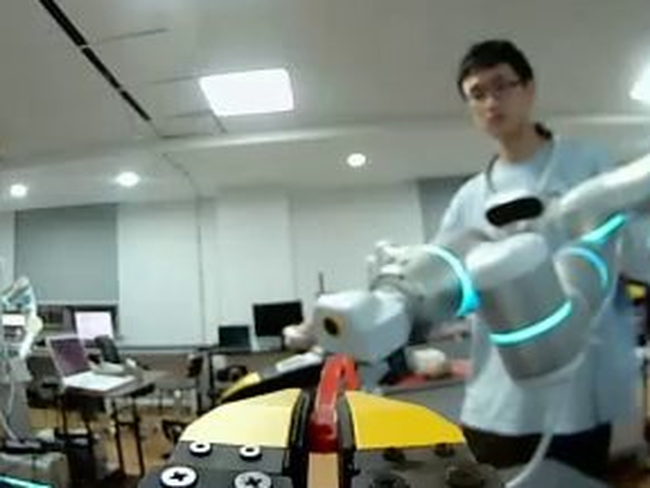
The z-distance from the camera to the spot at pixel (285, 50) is 2.74 m.
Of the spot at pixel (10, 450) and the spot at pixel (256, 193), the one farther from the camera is the spot at pixel (256, 193).
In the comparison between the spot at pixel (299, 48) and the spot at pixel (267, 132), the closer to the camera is the spot at pixel (299, 48).
